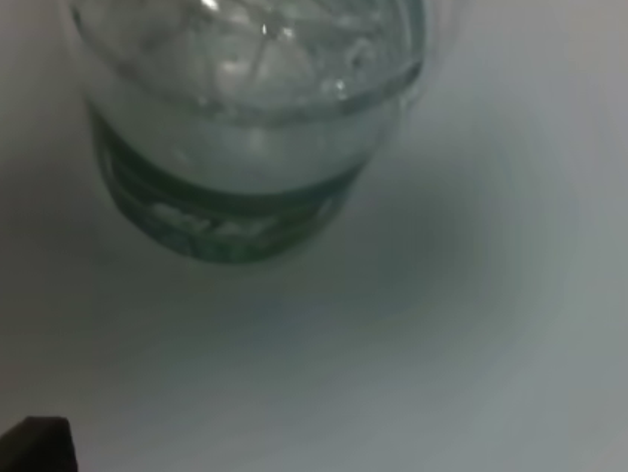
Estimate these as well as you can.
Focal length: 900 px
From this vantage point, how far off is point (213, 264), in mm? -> 259 mm
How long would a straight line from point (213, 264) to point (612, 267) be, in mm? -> 122 mm
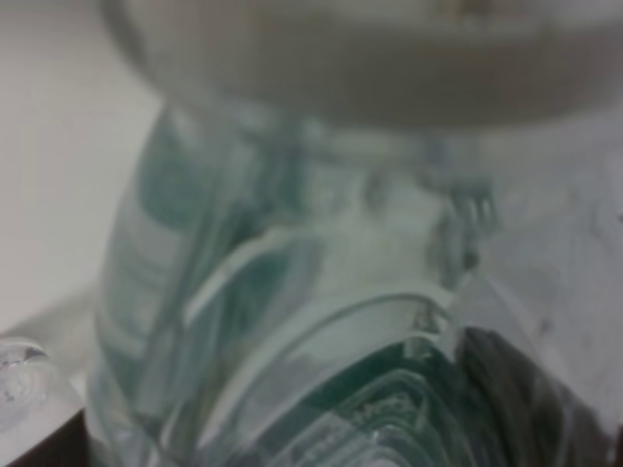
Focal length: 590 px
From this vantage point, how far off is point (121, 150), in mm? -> 258 mm
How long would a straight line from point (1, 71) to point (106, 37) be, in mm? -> 42 mm
